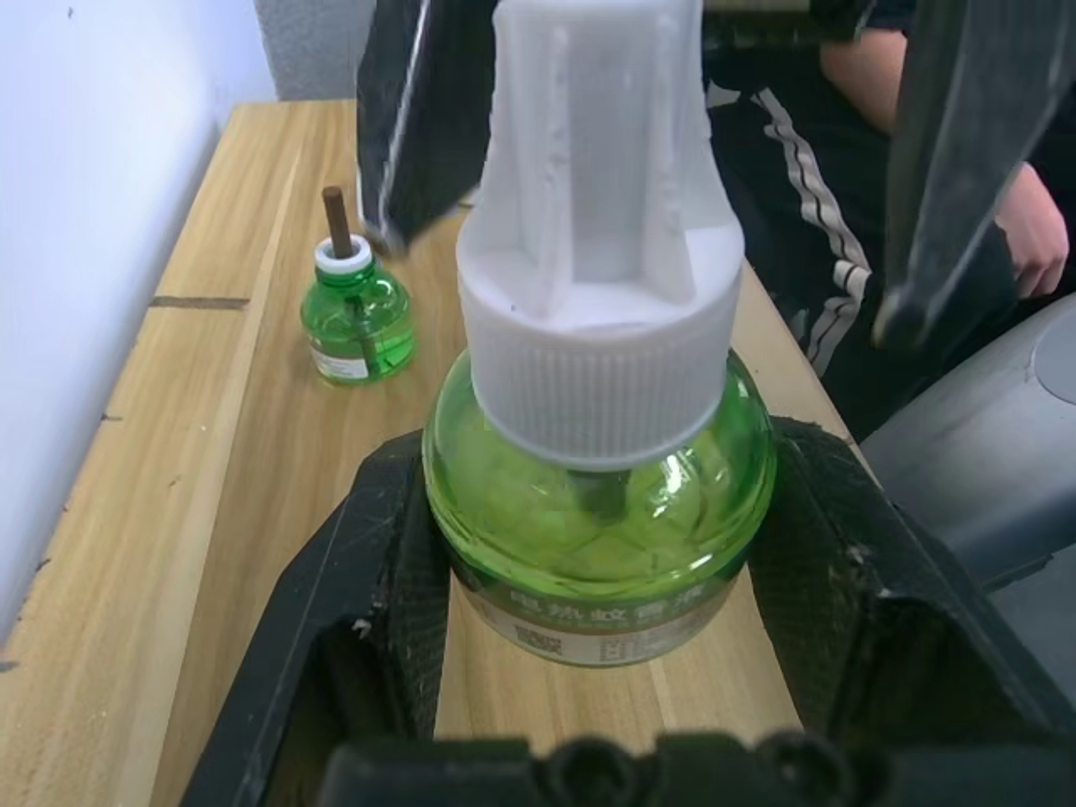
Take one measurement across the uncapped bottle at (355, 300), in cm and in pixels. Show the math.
Physical span ~ 6.4 cm
Endpoints: (347, 219), (363, 381)
Span in pixels = sqrt((363 - 347)**2 + (381 - 219)**2) = 163 px
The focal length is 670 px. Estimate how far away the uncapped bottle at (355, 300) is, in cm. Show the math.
Distance = focal length * physical span / span in pixels = 670 * 6.4 / 163 = 26.3 cm
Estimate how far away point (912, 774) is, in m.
0.051
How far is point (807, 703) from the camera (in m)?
0.073
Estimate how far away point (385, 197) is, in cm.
6.9
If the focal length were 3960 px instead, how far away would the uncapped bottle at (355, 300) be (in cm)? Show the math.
Distance = focal length * physical span / span in pixels = 3960 * 6.4 / 163 = 155.5 cm
